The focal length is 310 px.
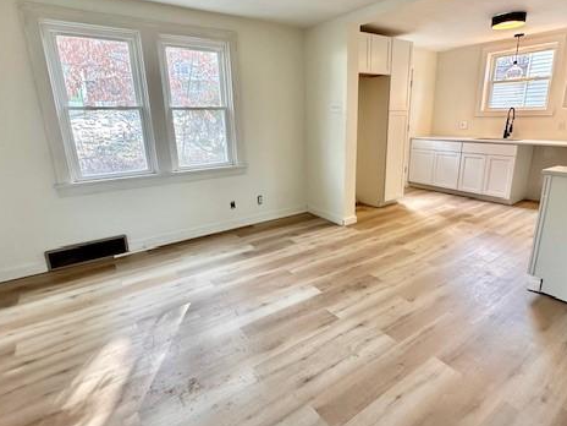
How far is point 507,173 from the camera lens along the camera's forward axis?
446cm

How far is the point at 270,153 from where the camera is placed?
410cm

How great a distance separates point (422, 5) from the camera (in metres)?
2.95

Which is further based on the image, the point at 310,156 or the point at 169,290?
the point at 310,156

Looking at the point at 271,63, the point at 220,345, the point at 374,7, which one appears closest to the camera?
the point at 220,345

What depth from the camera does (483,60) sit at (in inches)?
195

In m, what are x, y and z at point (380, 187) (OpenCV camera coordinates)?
(1.51, -0.40, 4.72)

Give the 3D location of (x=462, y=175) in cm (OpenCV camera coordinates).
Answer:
(297, -63, 500)

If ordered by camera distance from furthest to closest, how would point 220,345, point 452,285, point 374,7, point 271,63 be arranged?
point 271,63 → point 374,7 → point 452,285 → point 220,345

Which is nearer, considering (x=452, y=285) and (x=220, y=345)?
(x=220, y=345)

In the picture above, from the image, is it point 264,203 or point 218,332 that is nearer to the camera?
point 218,332

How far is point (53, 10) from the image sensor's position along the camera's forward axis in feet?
8.64

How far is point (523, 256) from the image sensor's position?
2994 mm

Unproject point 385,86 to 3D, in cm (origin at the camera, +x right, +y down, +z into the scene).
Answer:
(146, -181, 430)

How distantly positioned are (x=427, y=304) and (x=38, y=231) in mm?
3403

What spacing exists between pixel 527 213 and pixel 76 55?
5645 millimetres

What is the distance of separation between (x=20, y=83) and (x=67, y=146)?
0.58m

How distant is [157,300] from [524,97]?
19.0 ft

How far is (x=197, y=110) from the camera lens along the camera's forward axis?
3.50 m

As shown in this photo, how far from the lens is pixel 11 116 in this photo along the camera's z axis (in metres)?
2.68

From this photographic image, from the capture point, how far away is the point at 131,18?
2949 mm

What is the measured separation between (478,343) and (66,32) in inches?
157

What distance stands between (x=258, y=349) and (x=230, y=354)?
0.17 metres
